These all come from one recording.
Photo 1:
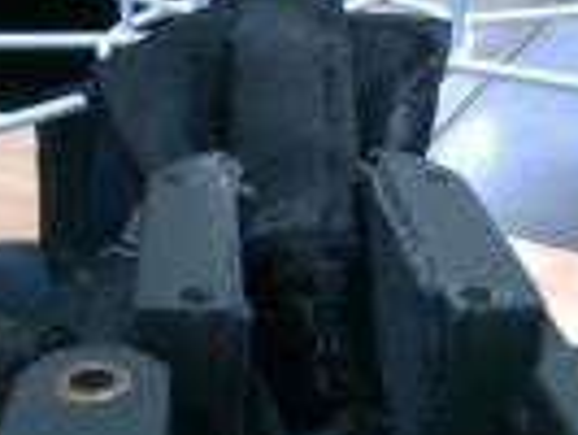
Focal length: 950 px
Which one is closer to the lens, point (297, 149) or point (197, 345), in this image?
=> Point (197, 345).
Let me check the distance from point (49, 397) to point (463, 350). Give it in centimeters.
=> 3.2 centimetres.
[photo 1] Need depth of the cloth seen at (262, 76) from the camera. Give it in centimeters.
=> 11.1 centimetres.
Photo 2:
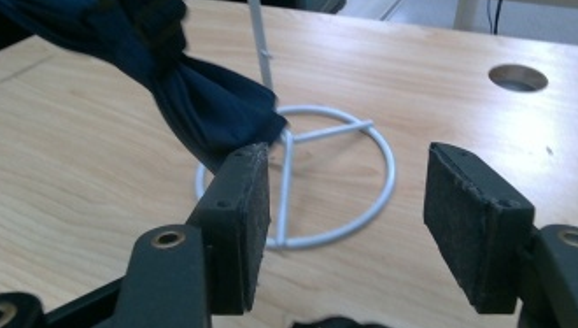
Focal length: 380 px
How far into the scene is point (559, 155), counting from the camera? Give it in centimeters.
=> 25.1 centimetres.
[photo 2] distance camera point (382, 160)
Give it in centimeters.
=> 26.6 centimetres.
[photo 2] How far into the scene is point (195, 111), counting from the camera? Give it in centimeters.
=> 16.2 centimetres.
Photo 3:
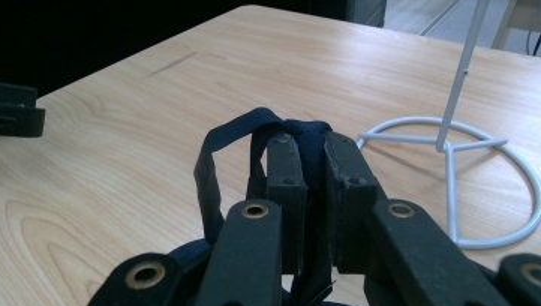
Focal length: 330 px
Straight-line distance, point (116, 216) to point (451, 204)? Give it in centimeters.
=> 23.3 centimetres.
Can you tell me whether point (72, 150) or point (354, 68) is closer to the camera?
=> Point (72, 150).
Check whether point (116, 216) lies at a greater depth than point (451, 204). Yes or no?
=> Yes.
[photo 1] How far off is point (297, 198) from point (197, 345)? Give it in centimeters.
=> 3.2 centimetres.
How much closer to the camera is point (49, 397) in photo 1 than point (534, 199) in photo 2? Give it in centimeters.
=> 15.9 centimetres.
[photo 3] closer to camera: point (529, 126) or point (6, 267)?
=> Point (6, 267).
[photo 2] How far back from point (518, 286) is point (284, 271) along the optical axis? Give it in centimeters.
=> 14.3 centimetres.
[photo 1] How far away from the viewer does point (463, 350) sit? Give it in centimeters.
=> 7.6 centimetres.
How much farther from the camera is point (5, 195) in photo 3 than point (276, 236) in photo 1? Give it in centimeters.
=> 16.7 centimetres.
